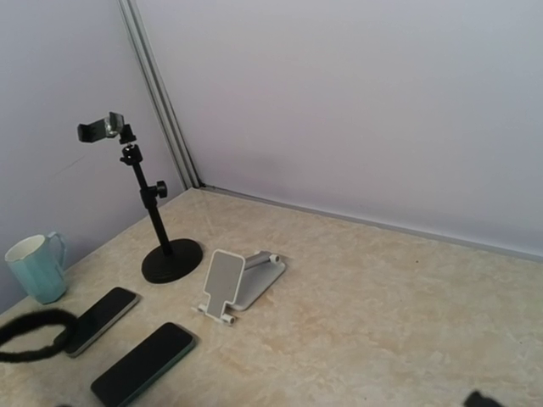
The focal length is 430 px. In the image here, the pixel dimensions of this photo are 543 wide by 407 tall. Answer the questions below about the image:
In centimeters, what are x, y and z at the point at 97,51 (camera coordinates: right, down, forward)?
(-36.5, -32.9, 86.8)

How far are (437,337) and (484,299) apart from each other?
0.276ft

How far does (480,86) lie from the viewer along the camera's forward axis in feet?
1.632

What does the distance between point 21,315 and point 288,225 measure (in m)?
0.527

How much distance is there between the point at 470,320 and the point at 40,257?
677 millimetres

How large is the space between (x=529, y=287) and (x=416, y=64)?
0.324 meters

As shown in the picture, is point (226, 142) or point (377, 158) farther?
point (226, 142)

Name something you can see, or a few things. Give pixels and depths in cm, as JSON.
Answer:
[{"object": "folding stand", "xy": [236, 284], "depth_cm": 58.6}, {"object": "tripod stand", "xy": [159, 229], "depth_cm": 72.5}]

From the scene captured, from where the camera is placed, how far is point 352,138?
2.250 ft

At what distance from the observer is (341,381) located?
456 millimetres

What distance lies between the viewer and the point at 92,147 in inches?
35.47

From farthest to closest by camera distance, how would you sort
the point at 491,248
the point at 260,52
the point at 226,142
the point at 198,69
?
the point at 226,142, the point at 198,69, the point at 260,52, the point at 491,248

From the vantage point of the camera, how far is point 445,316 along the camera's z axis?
494 mm

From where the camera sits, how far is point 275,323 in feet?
1.852

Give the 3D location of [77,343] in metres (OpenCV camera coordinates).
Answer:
(-0.288, 0.213, 0.609)

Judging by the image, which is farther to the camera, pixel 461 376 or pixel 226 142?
pixel 226 142

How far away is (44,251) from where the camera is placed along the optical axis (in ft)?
2.325

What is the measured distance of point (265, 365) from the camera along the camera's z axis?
50.4 cm
